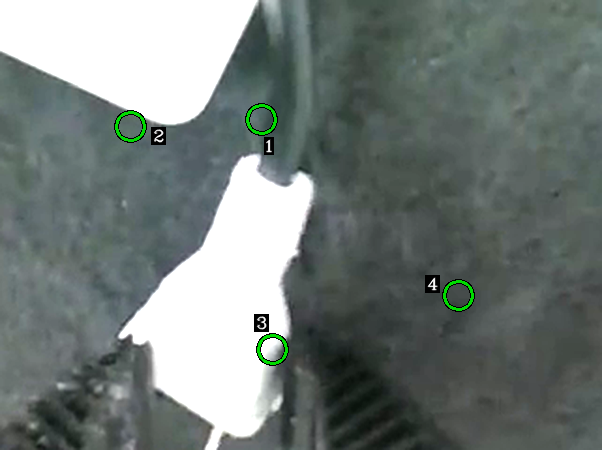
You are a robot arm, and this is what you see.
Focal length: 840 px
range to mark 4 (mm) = 118
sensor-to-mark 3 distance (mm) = 117
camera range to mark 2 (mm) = 107
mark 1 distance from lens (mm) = 106
